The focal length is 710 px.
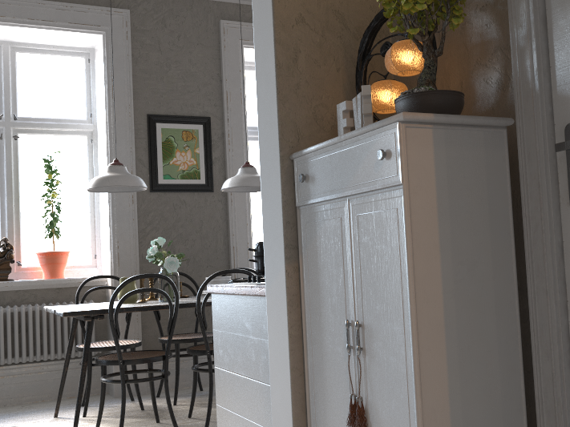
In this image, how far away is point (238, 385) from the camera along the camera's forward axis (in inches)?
113

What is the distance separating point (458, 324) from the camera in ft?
5.83

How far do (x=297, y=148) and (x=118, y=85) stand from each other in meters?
3.51

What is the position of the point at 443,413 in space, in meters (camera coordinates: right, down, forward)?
(0.39, 0.49, 1.74)

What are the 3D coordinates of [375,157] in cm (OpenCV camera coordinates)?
(24, -15, 186)

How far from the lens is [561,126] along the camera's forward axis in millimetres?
1795

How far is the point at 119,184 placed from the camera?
14.3 ft

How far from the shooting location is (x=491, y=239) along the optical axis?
1843 millimetres

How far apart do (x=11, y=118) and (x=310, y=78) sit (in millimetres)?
3865

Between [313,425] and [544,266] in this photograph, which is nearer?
[544,266]

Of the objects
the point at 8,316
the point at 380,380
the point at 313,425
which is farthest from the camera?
the point at 8,316

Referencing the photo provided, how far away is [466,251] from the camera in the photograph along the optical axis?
1.81m

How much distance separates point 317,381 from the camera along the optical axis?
221 centimetres

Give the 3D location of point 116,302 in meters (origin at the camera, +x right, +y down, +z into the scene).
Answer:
(-1.13, 0.60, 4.82)

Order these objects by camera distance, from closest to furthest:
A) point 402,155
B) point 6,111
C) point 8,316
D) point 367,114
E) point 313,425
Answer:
point 402,155, point 367,114, point 313,425, point 8,316, point 6,111

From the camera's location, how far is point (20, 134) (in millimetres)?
5604

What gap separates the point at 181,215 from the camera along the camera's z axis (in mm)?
5668

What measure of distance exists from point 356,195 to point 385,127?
235 millimetres

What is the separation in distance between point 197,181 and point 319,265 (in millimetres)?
3671

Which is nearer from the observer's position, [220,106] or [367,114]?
[367,114]

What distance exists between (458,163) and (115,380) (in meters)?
2.75

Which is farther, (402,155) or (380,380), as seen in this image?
(380,380)

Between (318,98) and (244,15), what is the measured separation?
389 centimetres
